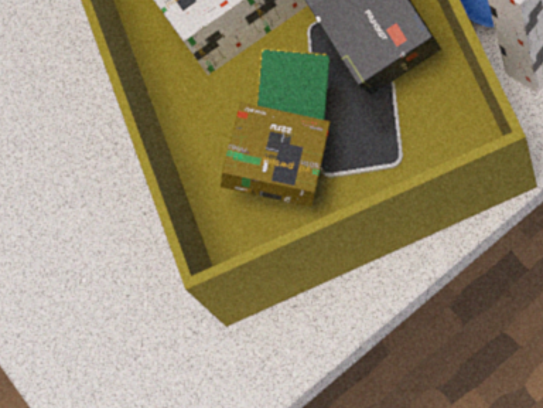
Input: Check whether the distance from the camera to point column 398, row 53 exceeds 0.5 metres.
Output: yes
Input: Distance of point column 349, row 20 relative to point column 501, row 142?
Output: 0.19 metres
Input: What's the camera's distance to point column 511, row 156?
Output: 1.17 metres
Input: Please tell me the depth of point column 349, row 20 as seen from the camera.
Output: 1.25 metres
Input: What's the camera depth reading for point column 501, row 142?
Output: 1.15 metres
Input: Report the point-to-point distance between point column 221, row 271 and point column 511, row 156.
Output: 0.25 metres
